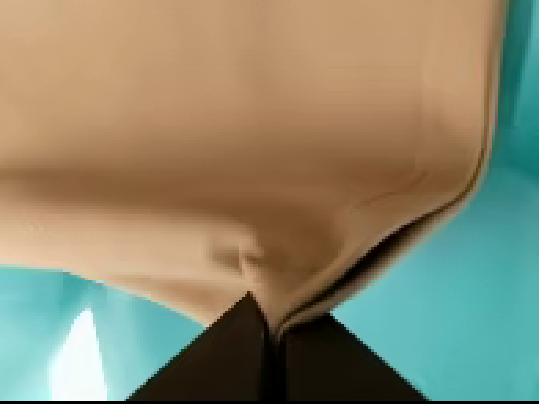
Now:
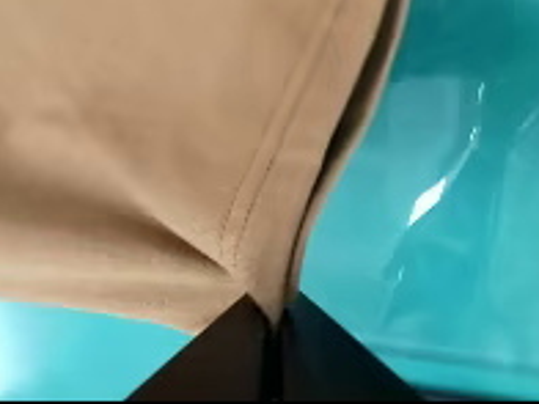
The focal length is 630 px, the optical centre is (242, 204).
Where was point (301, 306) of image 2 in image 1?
on the gripper
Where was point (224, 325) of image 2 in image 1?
on the gripper
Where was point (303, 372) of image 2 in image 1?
on the gripper
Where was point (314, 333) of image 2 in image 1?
on the gripper
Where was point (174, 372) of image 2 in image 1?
on the gripper
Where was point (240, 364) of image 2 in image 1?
on the gripper
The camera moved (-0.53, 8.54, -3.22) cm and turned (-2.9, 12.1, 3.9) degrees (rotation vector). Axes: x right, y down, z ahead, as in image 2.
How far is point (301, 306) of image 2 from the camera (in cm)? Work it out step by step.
Match in image 1: it moves with the camera, so can't triangulate
Depth by eye ≈ 14.9 cm
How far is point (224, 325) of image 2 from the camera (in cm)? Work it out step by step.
Match in image 1: it moves with the camera, so can't triangulate
Depth by eye ≈ 13.6 cm
